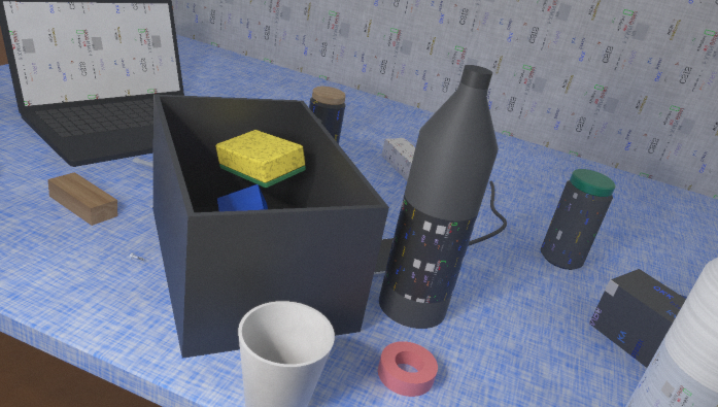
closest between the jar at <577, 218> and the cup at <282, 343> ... The cup
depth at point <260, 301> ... 60.0 cm
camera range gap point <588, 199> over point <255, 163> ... 11.8 cm
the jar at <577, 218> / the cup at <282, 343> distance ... 48.9 cm
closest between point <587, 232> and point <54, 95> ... Point <587, 232>
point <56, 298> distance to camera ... 64.5 cm
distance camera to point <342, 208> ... 58.1 cm
